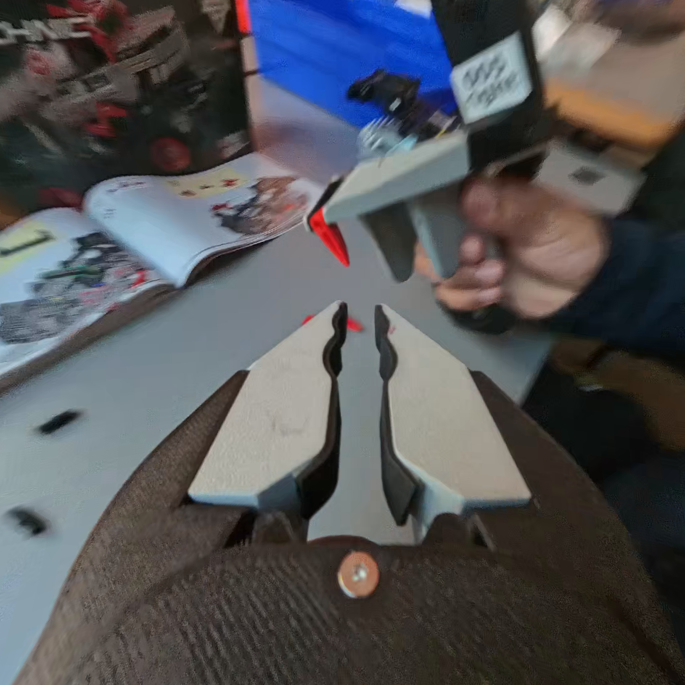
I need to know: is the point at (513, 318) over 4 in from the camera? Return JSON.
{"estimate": true}
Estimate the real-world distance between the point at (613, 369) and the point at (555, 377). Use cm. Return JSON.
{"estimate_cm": 90.3}
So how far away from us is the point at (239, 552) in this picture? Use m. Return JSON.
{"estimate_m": 0.054}
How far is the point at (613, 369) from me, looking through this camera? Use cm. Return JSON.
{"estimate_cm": 101.2}
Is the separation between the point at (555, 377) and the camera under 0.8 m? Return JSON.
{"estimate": true}
